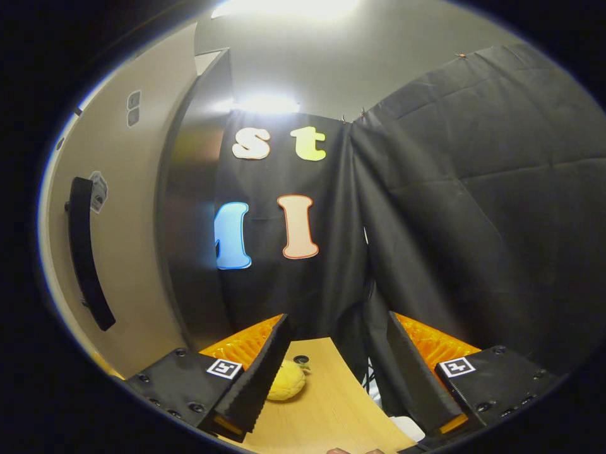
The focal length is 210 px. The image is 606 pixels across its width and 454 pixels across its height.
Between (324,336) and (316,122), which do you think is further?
(316,122)

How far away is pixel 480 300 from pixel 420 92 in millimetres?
916

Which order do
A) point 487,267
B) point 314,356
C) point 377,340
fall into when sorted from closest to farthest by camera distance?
point 487,267
point 314,356
point 377,340

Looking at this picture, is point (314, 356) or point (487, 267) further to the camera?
point (314, 356)

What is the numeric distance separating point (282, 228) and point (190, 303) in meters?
0.568

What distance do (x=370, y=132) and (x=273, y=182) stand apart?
1.924 ft

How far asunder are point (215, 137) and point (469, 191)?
2.573 ft

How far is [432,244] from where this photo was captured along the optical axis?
551mm

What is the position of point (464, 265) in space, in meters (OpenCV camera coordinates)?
(0.452, 0.123, 0.425)

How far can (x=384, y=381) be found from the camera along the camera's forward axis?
621mm

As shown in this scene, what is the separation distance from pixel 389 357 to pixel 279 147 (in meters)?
1.281

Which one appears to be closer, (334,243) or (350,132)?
(334,243)

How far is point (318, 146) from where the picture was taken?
105.3 centimetres

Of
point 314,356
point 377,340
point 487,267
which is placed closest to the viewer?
point 487,267

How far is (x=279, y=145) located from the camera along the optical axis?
38.67 inches

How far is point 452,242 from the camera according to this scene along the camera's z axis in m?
0.472

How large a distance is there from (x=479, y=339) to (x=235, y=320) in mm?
904

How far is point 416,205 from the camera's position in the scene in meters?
0.620

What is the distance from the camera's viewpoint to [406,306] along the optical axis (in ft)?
2.044

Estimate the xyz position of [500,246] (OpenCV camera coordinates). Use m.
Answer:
(0.492, 0.055, 0.321)

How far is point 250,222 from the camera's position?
832mm

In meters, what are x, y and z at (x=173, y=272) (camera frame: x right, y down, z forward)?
(-0.243, 0.089, 0.306)

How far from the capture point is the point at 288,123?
1.048 m
